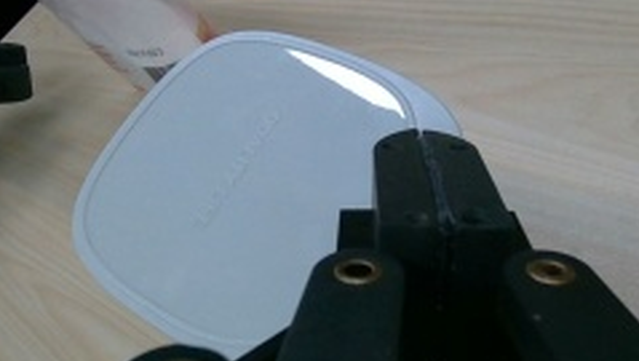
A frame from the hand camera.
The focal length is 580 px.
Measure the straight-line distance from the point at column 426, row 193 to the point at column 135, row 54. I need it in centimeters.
25.6 cm.
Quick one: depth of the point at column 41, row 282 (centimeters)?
34.8 cm.
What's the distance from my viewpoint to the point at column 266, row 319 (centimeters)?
13.2 cm.
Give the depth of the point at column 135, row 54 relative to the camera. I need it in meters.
0.308 m.
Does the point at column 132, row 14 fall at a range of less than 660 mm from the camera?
Yes.
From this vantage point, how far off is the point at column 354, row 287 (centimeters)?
7.0 cm.
